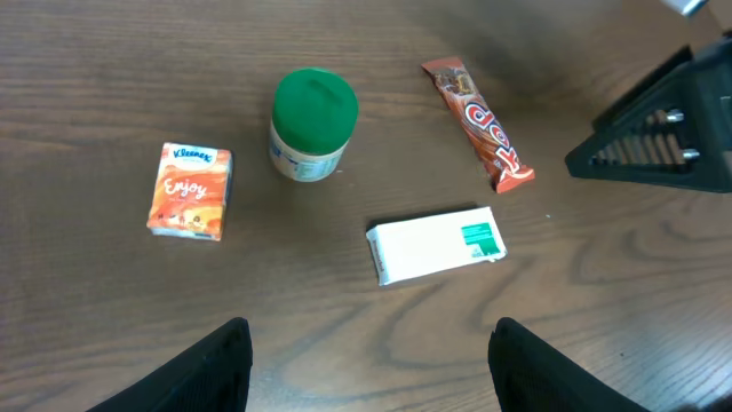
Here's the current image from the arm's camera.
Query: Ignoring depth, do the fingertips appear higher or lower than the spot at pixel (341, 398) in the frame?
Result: Higher.
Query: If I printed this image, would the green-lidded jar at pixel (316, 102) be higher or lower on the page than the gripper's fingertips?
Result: Higher.
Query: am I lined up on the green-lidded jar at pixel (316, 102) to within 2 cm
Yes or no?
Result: No.
